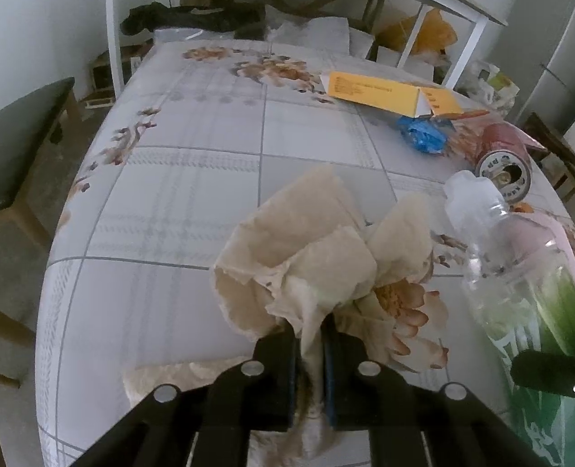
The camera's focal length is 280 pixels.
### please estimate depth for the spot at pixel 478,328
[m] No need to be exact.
0.14 m

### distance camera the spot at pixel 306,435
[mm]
83 mm

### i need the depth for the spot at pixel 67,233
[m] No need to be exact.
0.14 m

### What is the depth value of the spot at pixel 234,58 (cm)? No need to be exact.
34 cm

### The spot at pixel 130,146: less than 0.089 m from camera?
Nope

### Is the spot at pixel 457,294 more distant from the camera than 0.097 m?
Yep

